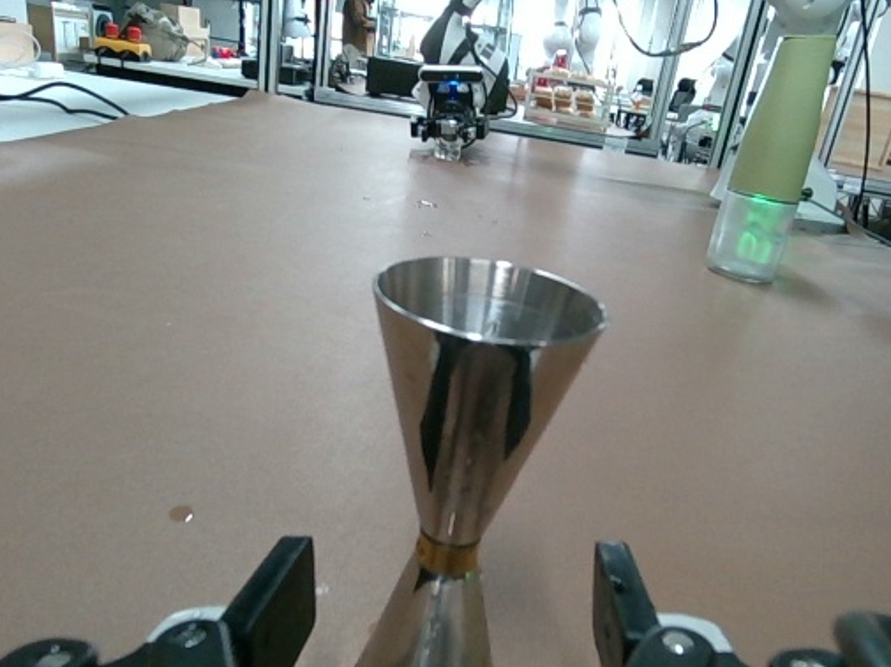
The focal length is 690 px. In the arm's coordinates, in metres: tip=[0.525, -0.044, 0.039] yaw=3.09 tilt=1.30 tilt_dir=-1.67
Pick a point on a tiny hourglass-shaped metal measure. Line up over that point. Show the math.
Tiny hourglass-shaped metal measure: at (487, 341)
Spot straight below the gripper: (452, 590)
Gap right in the picture ≈ -0.001 m
Gap up in the picture ≈ -0.021 m (as if seen from straight overhead; perspective puts the point's pixel above the landing spot)
Picture right, in the arm's axes = (cos(yaw), sin(yaw)) = (cos(3.09), sin(3.09)) = (-0.999, 0.052)
Picture up, in the arm's axes = (-sin(yaw), cos(yaw)) = (-0.052, -0.999)
Move = gap right · picture right + gap up · picture up = -0.001 · (-0.999, 0.052) + (-0.021) · (-0.052, -0.999) = (0.002, 0.021) m
Target = tip + move = (0.525, -0.044) + (0.002, 0.021) = (0.527, -0.023) m
Distance to move = √(0.002² + 0.021²) = 0.021 m
Lined up already (within 0.02 m)? 0.021 ≥ 0.02, so no
